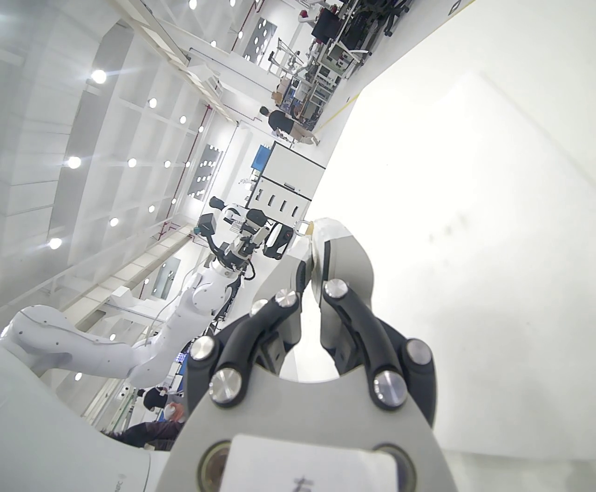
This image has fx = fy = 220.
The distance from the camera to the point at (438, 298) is 171 mm.
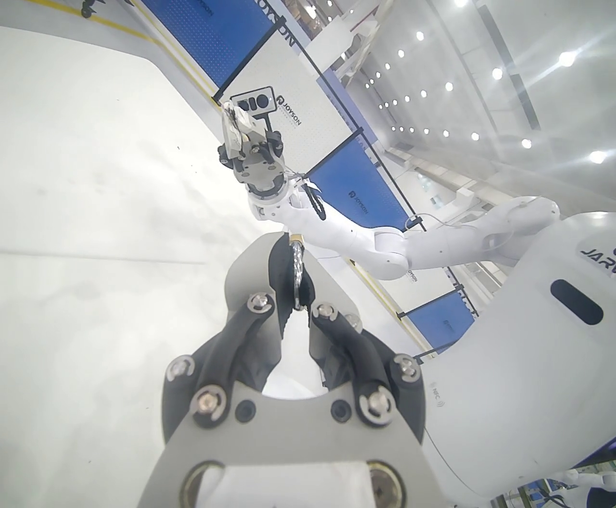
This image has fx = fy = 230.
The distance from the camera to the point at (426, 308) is 3826 mm.
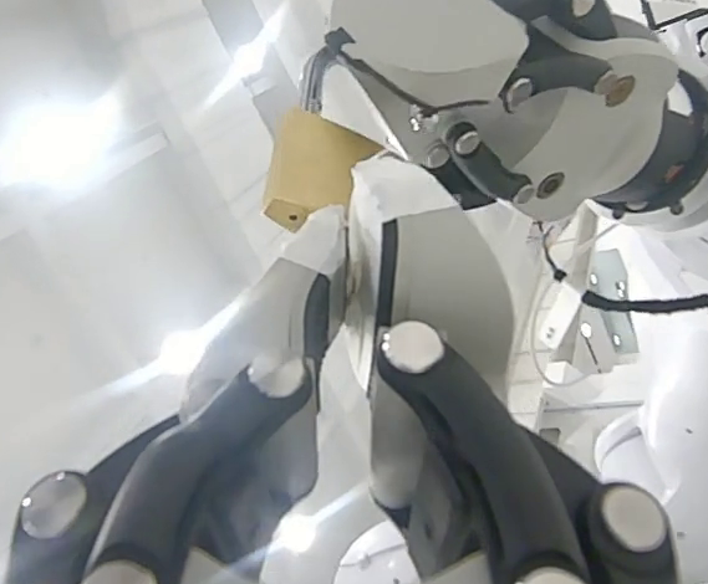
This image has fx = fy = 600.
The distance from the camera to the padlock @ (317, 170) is 164 mm.
